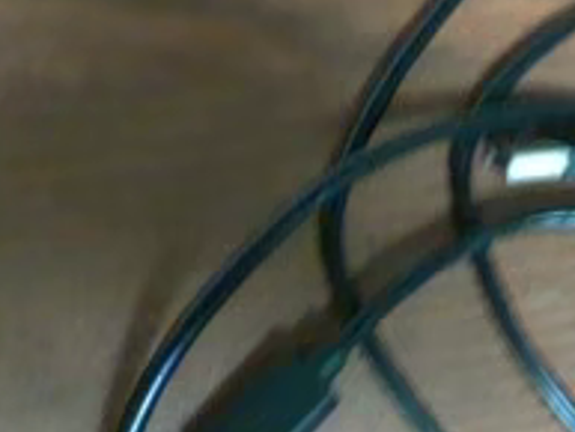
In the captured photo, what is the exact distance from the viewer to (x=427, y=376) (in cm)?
19.1

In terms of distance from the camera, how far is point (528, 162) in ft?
0.619

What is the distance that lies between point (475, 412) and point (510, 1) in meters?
0.087

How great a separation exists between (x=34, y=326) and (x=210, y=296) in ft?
0.103

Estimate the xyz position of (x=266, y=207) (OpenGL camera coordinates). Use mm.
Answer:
(-3, 2, -191)

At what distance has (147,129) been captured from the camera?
0.190m

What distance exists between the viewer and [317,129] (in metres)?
0.195

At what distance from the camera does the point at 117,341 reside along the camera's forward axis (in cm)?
18.3

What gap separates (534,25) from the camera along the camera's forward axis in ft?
0.674

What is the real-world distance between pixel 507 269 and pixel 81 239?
83 mm

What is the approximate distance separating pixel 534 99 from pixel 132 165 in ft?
0.274

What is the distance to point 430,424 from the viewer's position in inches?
7.37

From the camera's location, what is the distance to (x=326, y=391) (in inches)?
6.98

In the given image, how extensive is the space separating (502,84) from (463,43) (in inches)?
0.47

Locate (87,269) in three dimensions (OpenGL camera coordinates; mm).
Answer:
(-36, -10, -185)

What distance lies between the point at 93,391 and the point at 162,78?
60 mm

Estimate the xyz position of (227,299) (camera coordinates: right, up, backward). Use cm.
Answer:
(-1.0, -1.6, -18.3)

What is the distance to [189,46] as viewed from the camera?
19.4 cm
